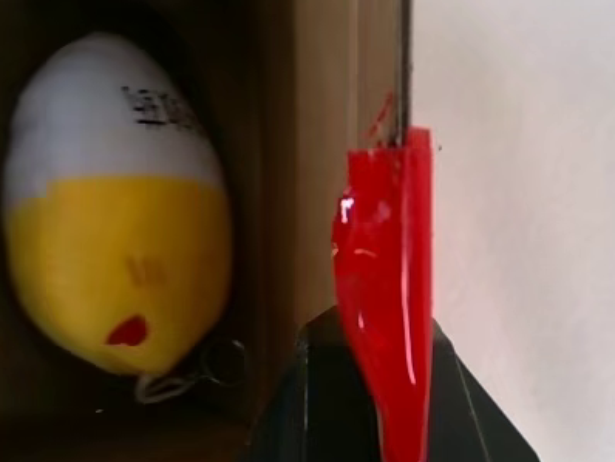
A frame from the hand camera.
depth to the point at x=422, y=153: 0.061 m
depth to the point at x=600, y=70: 0.174 m
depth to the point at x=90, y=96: 0.143 m
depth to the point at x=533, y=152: 0.183 m
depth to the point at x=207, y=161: 0.158 m
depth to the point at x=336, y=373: 0.067 m
